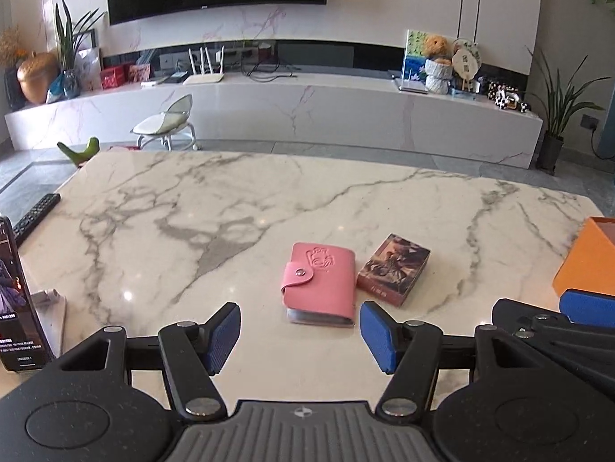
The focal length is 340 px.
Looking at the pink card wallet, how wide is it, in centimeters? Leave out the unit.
7.6
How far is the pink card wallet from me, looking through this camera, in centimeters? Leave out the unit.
35.7
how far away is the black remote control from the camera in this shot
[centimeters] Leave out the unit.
43.7
